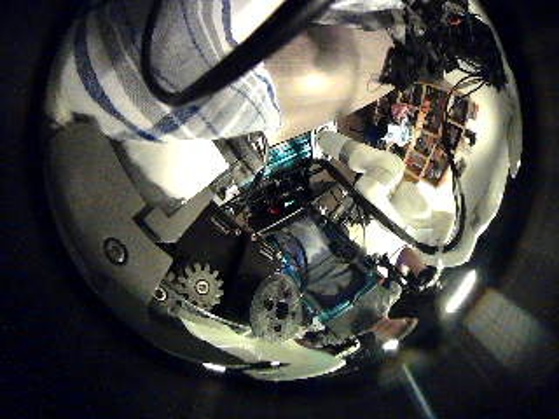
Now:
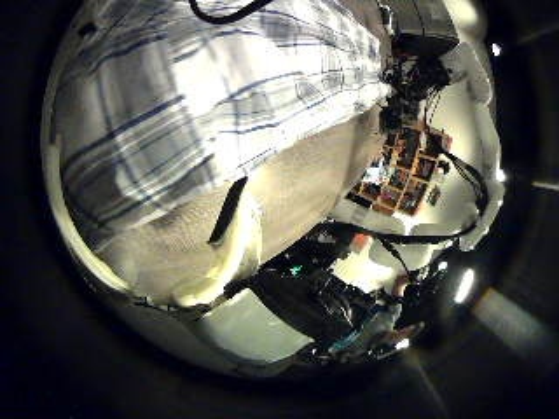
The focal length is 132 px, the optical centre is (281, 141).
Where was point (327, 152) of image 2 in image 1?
[277, 60]
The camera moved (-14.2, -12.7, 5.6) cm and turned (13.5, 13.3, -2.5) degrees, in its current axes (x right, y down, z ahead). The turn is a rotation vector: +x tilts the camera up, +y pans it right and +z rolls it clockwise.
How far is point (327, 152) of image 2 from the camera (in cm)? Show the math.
Match in image 1: (277, 60)
Lens distortion: too large to triangulate
Estimated depth ≈ 21.9 cm
